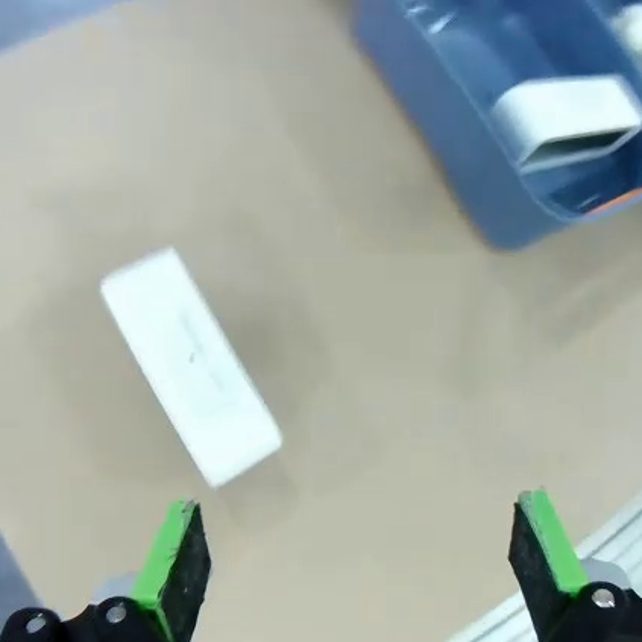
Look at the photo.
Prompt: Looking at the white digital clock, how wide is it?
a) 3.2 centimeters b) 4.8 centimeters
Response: b

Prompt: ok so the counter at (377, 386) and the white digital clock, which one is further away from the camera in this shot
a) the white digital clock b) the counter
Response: b

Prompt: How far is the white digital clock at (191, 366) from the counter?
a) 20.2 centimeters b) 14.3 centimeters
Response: b

